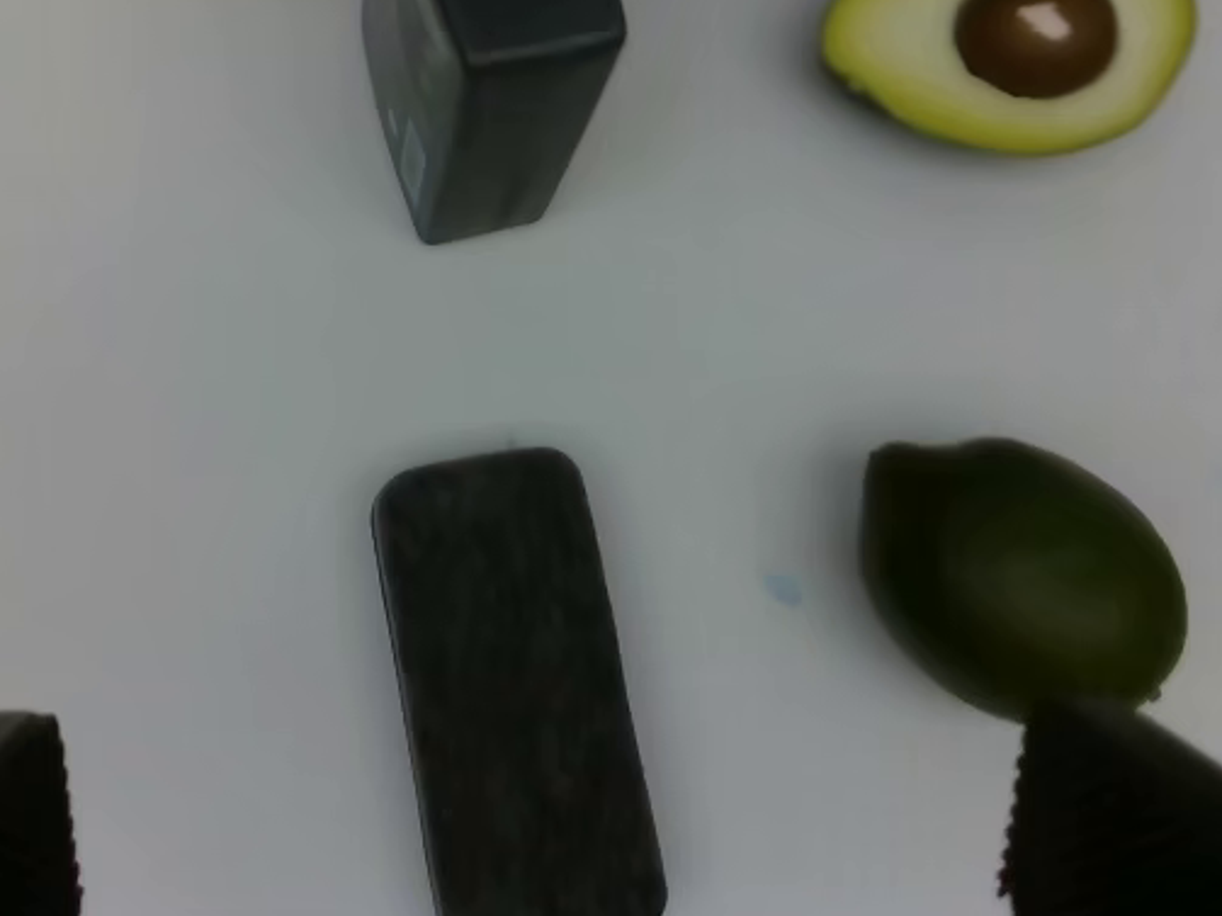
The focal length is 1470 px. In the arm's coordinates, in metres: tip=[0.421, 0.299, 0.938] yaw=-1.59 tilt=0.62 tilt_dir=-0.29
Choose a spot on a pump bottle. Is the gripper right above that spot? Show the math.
Pump bottle: at (484, 44)
Spot straight below the gripper: (333, 707)
Offset right in the image ≈ 0.018 m
Offset up in the image ≈ 0.119 m
Image right, in the arm's axes = (cos(yaw), sin(yaw)) = (cos(-1.59), sin(-1.59)) = (-0.019, -1.000)
Image up, in the arm's axes = (-sin(yaw), cos(yaw)) = (1.000, -0.019)
Move = offset right · image right + offset up · image up = 0.018 · (-0.019, -1.000) + 0.119 · (1.000, -0.019) = (0.119, -0.020) m
Goal = tip + move = (0.421, 0.299) + (0.119, -0.020) = (0.540, 0.279) m
Length of the move = √(0.119² + (-0.020)²) = 0.121 m
Lined up (within 0.02 m)? 0.121 ≥ 0.02, so no
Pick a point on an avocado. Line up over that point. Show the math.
Avocado: at (1026, 572)
Spot straight below the gripper: (333, 707)
Offset right in the image ≈ 0.145 m
Offset up in the image ≈ 0.027 m
Image right, in the arm's axes = (cos(yaw), sin(yaw)) = (cos(-1.59), sin(-1.59)) = (-0.019, -1.000)
Image up, in the arm's axes = (-sin(yaw), cos(yaw)) = (1.000, -0.019)
Move = offset right · image right + offset up · image up = 0.145 · (-0.019, -1.000) + 0.027 · (1.000, -0.019) = (0.024, -0.146) m
Goal = tip + move = (0.421, 0.299) + (0.024, -0.146) = (0.445, 0.153) m
Length of the move = √(0.024² + (-0.146)²) = 0.148 m
Lined up before moving (within 0.02 m)? 0.148 ≥ 0.02, so no
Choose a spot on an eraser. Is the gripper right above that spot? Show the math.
Eraser: at (516, 698)
Spot straight below the gripper: (333, 707)
Offset right in the image ≈ 0.040 m
Offset up in the image ≈ 0.001 m
Image right, in the arm's axes = (cos(yaw), sin(yaw)) = (cos(-1.59), sin(-1.59)) = (-0.019, -1.000)
Image up, in the arm's axes = (-sin(yaw), cos(yaw)) = (1.000, -0.019)
Move = offset right · image right + offset up · image up = 0.040 · (-0.019, -1.000) + 0.001 · (1.000, -0.019) = (0.000, -0.040) m
Goal = tip + move = (0.421, 0.299) + (0.000, -0.040) = (0.421, 0.259) m
Length of the move = √(0.000² + (-0.040)²) = 0.040 m
Lined up (within 0.02 m)? 0.040 ≥ 0.02, so no
